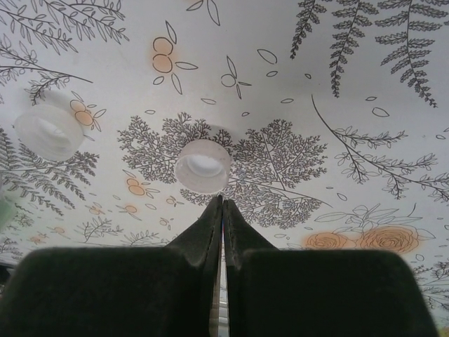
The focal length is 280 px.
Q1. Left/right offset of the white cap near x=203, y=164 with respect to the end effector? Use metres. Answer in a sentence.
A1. The left/right gap between the gripper fingers and the white cap near x=203, y=164 measures 0.01 m to the left.

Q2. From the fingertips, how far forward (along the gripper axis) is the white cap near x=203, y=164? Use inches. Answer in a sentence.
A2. To be level with the white cap near x=203, y=164, the gripper must still advance 1 in.

